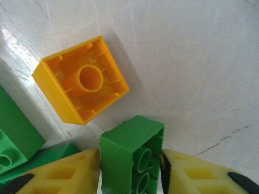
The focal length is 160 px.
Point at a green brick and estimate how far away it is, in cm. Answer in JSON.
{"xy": [126, 139], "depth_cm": 7.3}
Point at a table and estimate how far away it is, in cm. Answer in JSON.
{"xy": [194, 61], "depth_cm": 8.6}
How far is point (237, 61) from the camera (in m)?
0.085
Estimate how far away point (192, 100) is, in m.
0.094
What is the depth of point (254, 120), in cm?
9.5
